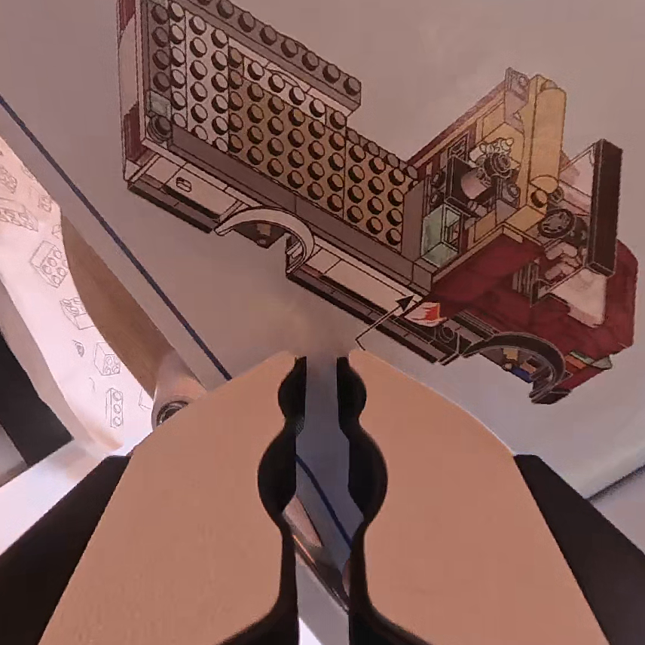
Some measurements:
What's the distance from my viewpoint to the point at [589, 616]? About 6.7cm
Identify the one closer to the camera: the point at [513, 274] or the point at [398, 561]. The point at [398, 561]
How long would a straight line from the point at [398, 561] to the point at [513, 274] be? About 7.1cm
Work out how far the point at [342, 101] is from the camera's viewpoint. About 13.0cm
